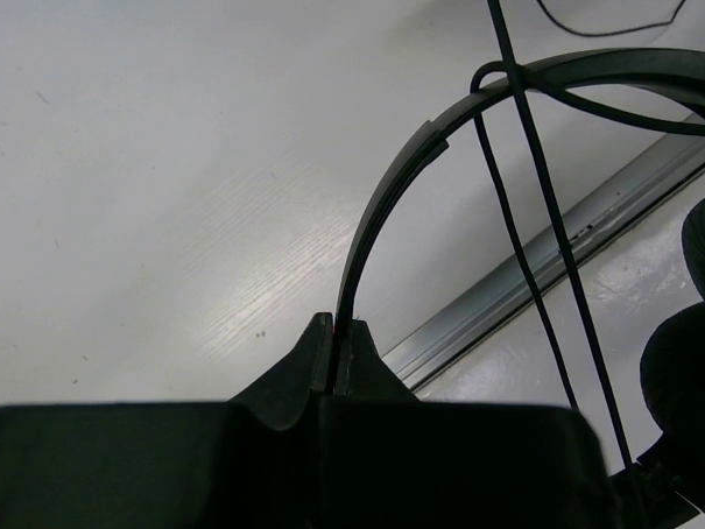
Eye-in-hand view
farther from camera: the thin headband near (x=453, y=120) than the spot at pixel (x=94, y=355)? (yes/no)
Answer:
No
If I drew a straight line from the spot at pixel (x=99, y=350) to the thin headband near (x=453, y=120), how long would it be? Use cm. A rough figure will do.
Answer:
Roughly 43 cm
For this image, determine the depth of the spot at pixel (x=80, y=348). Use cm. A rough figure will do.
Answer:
Roughly 43 cm
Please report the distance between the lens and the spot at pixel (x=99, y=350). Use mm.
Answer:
Roughly 430 mm
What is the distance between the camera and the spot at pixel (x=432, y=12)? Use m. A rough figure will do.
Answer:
Roughly 0.38 m
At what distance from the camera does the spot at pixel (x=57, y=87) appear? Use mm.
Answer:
Roughly 421 mm
